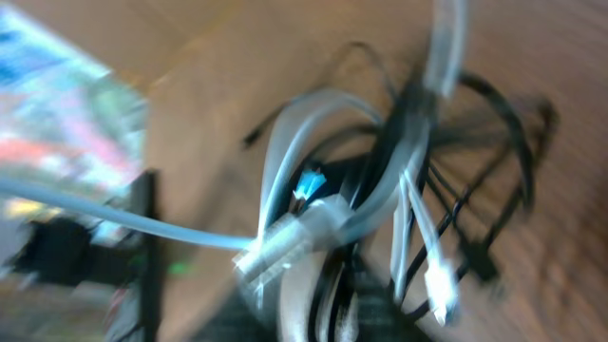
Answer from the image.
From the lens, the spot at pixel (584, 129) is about 23.0 cm away.
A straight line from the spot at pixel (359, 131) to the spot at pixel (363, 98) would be 4.8 cm long.
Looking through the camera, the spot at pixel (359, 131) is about 35.5 cm away.
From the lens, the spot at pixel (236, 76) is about 59.5 cm away.
